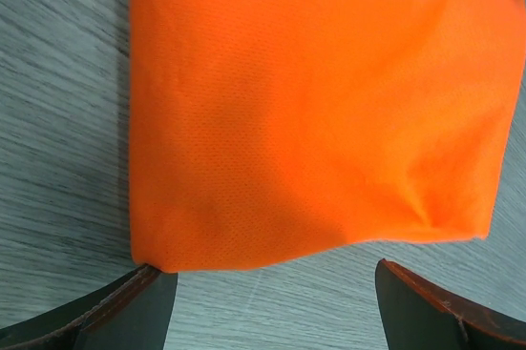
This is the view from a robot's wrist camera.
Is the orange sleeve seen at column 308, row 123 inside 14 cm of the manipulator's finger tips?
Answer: Yes.
